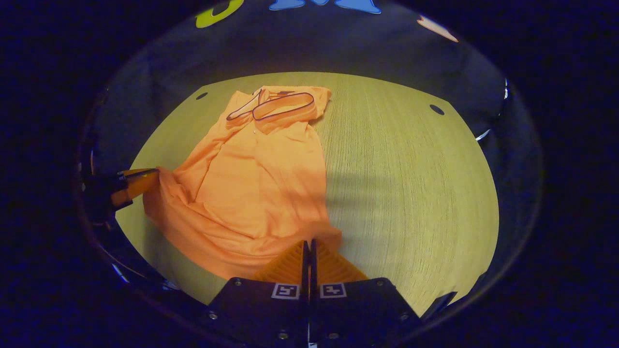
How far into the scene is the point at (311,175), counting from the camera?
20.9 centimetres
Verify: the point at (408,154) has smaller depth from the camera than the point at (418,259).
No
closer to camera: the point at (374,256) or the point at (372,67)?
The point at (374,256)
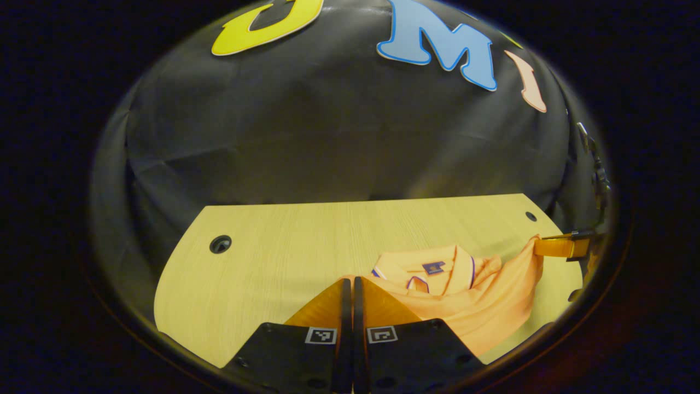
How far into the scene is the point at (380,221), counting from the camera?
36.1 centimetres
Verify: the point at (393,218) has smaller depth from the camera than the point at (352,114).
No
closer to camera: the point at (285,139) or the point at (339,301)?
The point at (339,301)
